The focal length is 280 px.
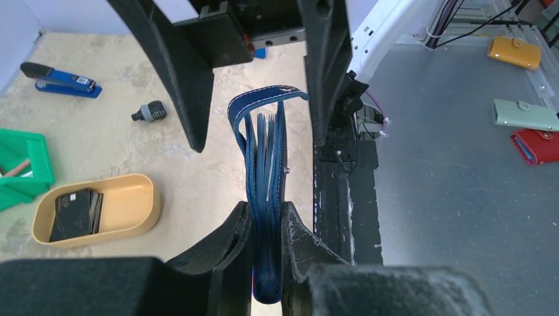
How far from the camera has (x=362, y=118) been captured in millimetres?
589

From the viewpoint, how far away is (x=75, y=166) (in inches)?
21.63

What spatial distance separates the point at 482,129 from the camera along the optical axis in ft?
1.95

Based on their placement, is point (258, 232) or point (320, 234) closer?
point (258, 232)

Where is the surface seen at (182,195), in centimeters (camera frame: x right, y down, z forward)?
(-18.6, 6.5, 52.2)

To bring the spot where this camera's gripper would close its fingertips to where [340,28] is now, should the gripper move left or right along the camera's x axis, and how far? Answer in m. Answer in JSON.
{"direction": "right", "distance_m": 0.044}

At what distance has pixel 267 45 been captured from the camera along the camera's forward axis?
0.733ft

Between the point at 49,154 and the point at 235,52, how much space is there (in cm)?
55.4

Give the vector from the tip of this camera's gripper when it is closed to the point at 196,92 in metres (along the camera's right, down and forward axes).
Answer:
(-0.059, -0.077, 0.066)

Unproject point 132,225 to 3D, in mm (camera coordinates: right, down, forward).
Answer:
(-263, 112, 488)

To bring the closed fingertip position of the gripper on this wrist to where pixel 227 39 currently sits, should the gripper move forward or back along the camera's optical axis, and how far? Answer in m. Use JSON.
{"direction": "forward", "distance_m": 0.062}

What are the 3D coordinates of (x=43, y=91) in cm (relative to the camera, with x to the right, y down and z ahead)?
(-55.2, -15.9, 64.4)

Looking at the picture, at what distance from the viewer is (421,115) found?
61.0 centimetres

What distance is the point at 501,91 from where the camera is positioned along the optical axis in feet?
2.11

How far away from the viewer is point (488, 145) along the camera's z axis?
0.57m

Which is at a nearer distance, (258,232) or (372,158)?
(258,232)

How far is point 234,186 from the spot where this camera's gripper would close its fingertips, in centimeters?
39.4

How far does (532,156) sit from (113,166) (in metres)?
0.81

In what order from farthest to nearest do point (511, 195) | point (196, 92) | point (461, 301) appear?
point (511, 195) > point (196, 92) > point (461, 301)

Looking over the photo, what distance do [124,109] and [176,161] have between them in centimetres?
19.1

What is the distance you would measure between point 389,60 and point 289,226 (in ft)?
2.28

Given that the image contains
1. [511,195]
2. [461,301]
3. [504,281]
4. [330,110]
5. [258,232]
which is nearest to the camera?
[461,301]

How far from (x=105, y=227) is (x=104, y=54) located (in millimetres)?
462

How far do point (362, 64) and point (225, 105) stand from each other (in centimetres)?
31.4

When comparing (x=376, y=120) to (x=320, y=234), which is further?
(x=376, y=120)

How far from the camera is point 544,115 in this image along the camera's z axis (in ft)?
1.87

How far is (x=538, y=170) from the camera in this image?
1.788 ft
